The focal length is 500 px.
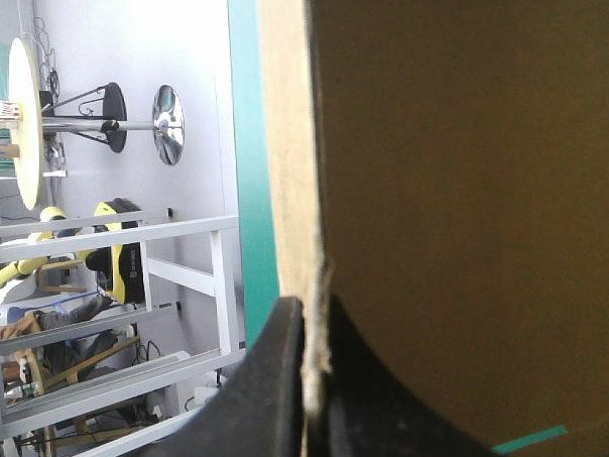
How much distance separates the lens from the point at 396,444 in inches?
2.51

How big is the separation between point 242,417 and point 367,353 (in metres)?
0.027

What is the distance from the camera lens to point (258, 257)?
59.6 centimetres

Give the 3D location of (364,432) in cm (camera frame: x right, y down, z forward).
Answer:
(0.8, 2.6, 6.7)

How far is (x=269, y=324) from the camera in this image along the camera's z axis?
102 mm

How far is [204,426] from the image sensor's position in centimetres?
7.0

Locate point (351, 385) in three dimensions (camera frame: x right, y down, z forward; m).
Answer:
(0.007, 0.025, 0.080)

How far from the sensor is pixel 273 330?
0.325 ft

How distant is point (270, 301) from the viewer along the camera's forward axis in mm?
590

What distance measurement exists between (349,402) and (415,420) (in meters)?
0.010

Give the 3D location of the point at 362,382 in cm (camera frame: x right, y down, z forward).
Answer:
(0.9, 2.4, 8.1)

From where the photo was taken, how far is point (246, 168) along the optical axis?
584mm

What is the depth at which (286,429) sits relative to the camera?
6.9 cm

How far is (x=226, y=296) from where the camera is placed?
2.997 metres
